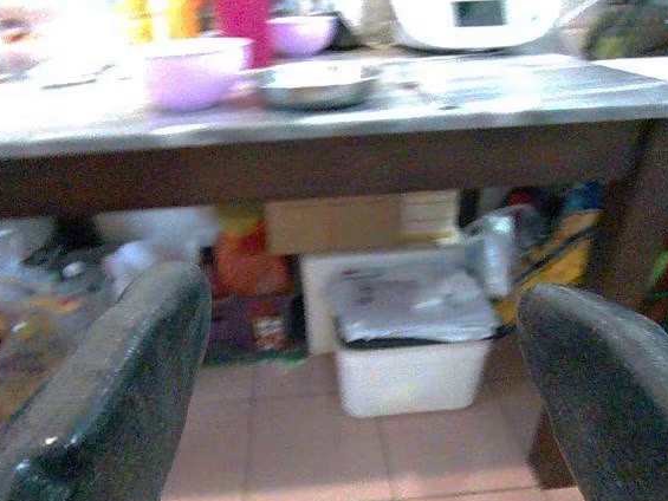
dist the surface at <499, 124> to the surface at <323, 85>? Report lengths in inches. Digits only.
7.5

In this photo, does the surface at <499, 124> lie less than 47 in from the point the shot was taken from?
yes

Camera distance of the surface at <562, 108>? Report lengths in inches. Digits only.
19.5

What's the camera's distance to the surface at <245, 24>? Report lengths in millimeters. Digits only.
795

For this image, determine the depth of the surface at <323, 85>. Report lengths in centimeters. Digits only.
49.2

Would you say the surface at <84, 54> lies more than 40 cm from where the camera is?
yes

